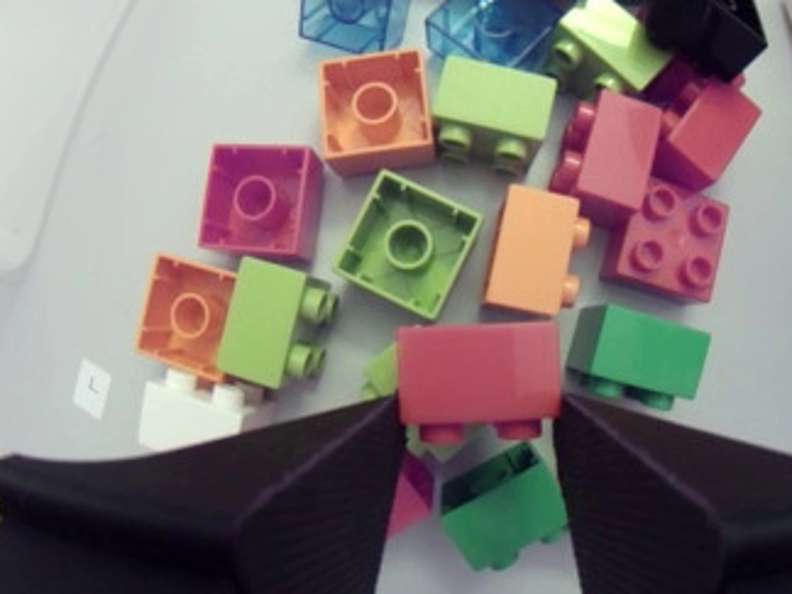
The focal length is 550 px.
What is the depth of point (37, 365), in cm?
16.0
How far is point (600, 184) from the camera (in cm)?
14.5
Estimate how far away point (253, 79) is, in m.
0.176
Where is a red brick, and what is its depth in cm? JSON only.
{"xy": [480, 370], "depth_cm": 10.2}
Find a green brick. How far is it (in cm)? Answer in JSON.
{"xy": [502, 502], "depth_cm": 13.3}
